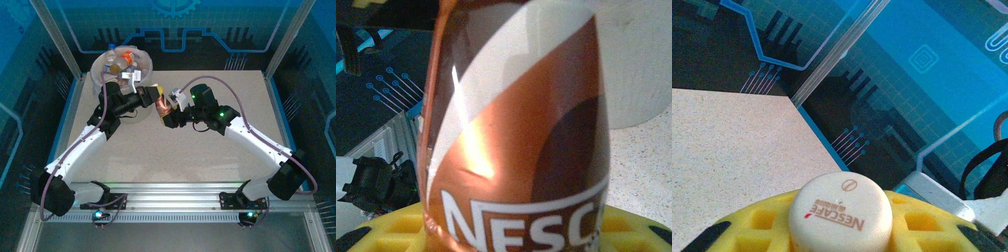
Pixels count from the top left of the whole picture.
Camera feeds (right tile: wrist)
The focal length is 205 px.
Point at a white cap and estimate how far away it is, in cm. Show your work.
Pixel: (840, 212)
Endpoints: (789, 211), (891, 211)
Apparent span = 891 − 789 = 102 px
Physical span ≈ 3.2 cm
Distance = focal length × physical span / apparent span = 205 × 3.2 / 102 = 6.4 cm
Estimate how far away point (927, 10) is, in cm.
66.1
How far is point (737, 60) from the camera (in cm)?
56.5
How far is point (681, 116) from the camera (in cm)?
47.1
